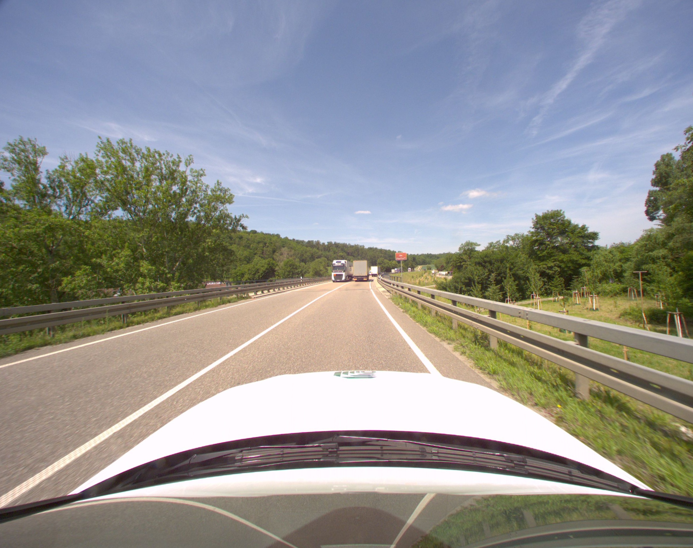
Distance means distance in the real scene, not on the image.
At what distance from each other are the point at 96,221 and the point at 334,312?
32104 mm

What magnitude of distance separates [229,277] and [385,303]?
1298 inches

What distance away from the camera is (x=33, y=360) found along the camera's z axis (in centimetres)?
471

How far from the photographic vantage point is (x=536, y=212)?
2117 inches

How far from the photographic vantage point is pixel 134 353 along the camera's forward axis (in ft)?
16.9

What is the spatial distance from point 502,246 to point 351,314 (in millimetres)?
48505

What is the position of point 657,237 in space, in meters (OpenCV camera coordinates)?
(43.94, -4.98, 37.18)

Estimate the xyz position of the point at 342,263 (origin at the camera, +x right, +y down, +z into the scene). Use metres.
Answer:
(-1.80, -1.72, 49.98)

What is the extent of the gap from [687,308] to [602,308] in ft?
32.1

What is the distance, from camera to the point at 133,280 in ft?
98.6

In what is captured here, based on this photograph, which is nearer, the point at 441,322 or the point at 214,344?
the point at 214,344

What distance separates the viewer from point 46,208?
89.6ft

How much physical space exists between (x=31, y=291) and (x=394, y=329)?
1405 inches

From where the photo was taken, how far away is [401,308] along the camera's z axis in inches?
440

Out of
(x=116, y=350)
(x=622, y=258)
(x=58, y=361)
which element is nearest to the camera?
(x=58, y=361)

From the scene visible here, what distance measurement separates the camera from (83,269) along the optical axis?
2671 centimetres

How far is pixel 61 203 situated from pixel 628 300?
72.4 m

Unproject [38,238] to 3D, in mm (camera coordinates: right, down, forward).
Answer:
(-28741, -3126, 23828)

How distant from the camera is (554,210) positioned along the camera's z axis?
52.1m

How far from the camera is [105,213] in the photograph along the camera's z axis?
26829mm

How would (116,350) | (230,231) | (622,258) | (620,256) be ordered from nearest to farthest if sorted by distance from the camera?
1. (116,350)
2. (230,231)
3. (620,256)
4. (622,258)

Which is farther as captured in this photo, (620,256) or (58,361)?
(620,256)

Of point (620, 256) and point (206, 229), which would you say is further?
point (620, 256)
